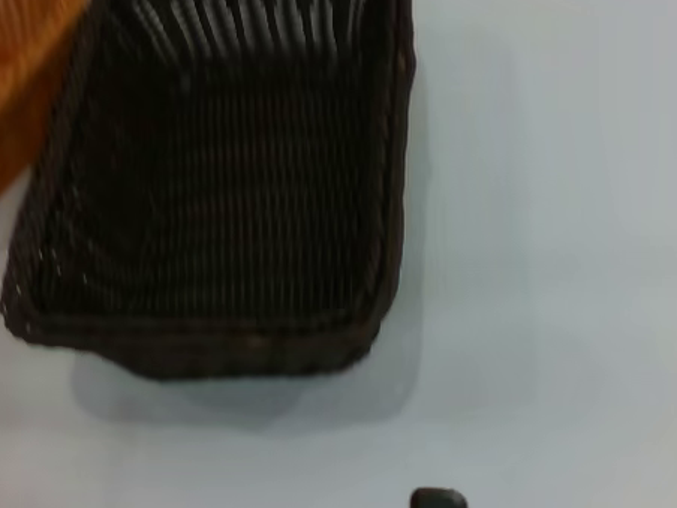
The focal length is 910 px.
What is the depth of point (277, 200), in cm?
59.0
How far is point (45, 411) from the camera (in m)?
0.535
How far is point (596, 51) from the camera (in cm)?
62.2
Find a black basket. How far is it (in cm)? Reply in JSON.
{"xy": [220, 162], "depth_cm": 61.2}
